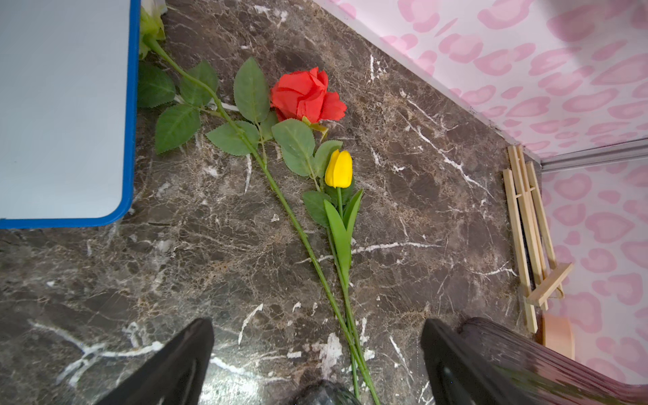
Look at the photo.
Measured from the camera, the farther of the loose yellow tulip at [339, 168] and the blue-edged white board at [63, 105] is the loose yellow tulip.
